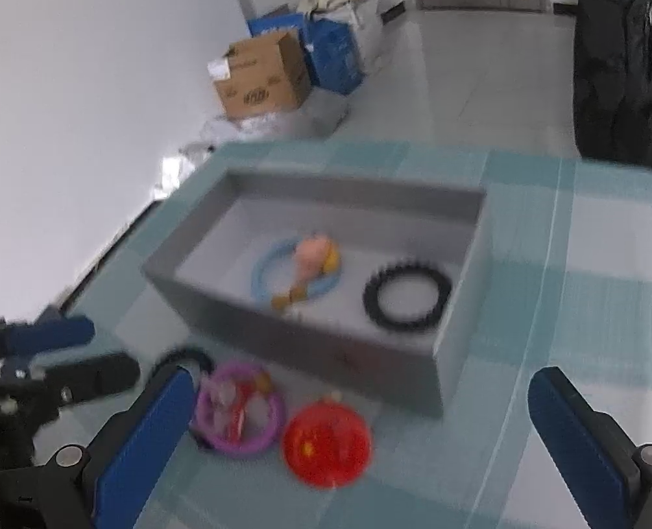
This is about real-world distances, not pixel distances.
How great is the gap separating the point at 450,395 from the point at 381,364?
0.151ft

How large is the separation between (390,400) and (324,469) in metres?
0.046

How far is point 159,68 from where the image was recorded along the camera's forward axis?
41.11 inches

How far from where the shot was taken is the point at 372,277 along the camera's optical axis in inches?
9.41

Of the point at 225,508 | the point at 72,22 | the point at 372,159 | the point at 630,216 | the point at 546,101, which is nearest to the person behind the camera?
the point at 225,508

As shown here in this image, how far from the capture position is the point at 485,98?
1.192 m

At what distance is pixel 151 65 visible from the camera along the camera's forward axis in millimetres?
1017

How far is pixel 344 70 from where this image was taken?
4.495 ft

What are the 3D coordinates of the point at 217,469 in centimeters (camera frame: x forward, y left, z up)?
(18.8, 6.0, -10.9)

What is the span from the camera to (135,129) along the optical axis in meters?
1.048

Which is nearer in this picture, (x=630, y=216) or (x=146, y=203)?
(x=630, y=216)

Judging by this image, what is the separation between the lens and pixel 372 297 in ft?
0.760

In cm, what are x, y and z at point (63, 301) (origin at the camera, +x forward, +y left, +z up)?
(97.5, 76.5, -11.2)

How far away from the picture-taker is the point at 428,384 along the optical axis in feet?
0.495

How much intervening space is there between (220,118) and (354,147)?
1012 millimetres

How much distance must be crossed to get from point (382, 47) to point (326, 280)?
5.436 feet

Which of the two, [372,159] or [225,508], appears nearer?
[225,508]

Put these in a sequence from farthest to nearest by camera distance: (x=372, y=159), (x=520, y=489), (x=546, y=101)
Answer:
1. (x=546, y=101)
2. (x=372, y=159)
3. (x=520, y=489)

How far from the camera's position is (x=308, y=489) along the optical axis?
0.556 ft

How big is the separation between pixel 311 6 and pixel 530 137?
3.110 ft

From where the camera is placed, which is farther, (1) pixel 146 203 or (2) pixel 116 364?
(1) pixel 146 203

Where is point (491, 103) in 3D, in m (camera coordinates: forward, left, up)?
(1.164, -0.539, 0.534)

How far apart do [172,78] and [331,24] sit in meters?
0.610
